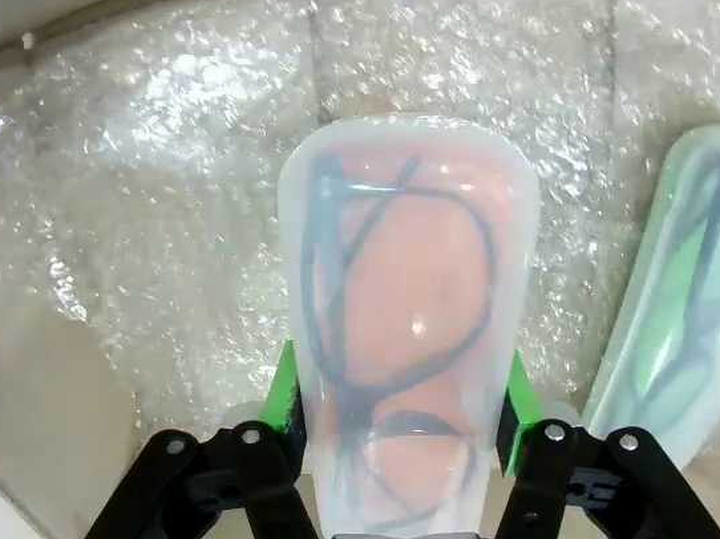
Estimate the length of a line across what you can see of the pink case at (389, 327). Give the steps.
Real size ≈ 5.7 cm
Endpoints: (291, 327), (517, 327)
Size in pixels = 517 − 291 = 226 px
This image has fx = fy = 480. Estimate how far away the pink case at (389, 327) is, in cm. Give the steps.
Depth = focal length × real size / size in pixels = 480 × 5.7 / 226 = 12.1 cm
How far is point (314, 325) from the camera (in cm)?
11.7
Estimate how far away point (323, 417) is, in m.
0.122
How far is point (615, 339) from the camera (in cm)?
17.0
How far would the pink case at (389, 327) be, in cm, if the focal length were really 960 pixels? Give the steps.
Depth = focal length × real size / size in pixels = 960 × 5.7 / 226 = 24.2 cm
